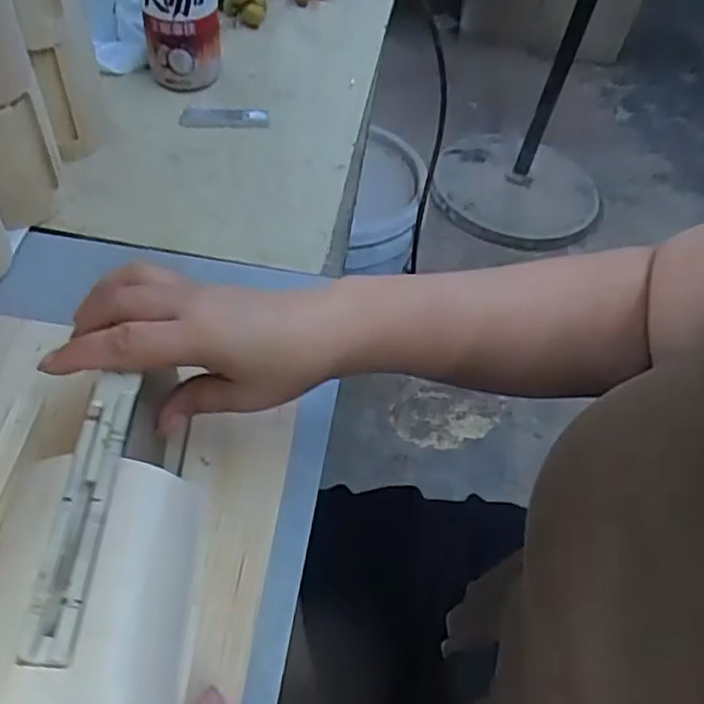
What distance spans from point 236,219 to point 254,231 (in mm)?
19

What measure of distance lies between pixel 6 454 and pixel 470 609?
0.28 metres

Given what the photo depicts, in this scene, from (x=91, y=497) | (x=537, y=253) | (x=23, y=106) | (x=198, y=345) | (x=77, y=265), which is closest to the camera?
(x=91, y=497)

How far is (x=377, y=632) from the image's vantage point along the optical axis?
17.98 inches

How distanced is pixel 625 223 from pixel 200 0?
1414 mm

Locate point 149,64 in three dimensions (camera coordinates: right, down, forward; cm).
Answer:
(-19.1, -27.1, 62.5)

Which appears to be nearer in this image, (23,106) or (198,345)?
(198,345)

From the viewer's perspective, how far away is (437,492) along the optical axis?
1235mm

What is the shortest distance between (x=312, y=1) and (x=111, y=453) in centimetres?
62.8

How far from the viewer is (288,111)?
621 millimetres

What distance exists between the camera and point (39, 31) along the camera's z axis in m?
0.47

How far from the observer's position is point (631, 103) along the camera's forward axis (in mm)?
2112

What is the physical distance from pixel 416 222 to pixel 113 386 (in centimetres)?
80.7

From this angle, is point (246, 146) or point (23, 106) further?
point (246, 146)

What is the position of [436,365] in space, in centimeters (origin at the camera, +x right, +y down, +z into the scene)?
(4.2, 0.7, 33.8)

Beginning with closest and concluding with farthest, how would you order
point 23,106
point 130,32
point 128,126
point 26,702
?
point 26,702 < point 23,106 < point 128,126 < point 130,32

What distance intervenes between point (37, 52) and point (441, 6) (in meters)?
1.70

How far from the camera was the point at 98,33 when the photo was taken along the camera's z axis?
625 mm

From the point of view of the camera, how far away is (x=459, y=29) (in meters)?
2.03

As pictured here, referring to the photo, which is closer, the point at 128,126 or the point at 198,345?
the point at 198,345

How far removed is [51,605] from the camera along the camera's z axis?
8.89 inches

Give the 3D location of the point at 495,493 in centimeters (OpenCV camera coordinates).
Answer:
(26.3, 26.3, 124.2)

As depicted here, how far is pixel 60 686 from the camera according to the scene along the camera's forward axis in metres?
0.21
